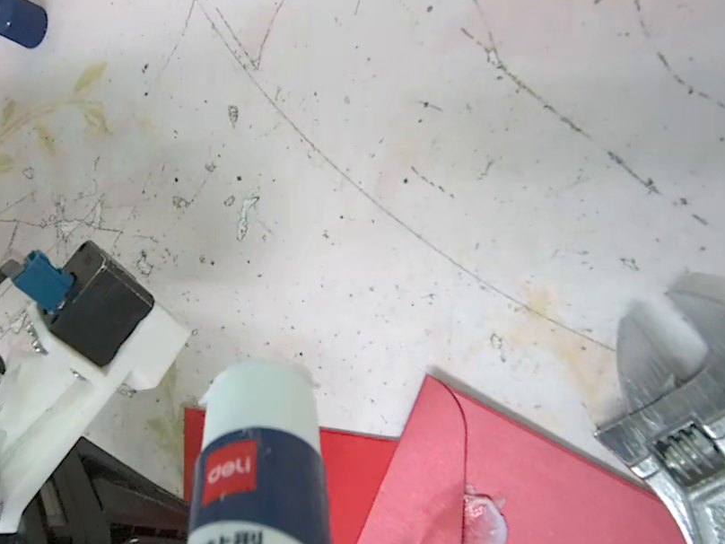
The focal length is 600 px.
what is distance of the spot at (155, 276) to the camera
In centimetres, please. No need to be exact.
30 centimeters

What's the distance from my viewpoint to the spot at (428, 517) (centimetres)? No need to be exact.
25 centimeters

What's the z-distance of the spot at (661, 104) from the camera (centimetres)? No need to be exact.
23 centimeters

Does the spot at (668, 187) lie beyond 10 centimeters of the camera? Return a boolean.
true

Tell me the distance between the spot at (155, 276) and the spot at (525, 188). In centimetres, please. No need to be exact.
18 centimeters

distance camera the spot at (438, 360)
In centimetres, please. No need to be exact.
25 centimeters

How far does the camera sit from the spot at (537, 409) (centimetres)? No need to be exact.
24 centimeters

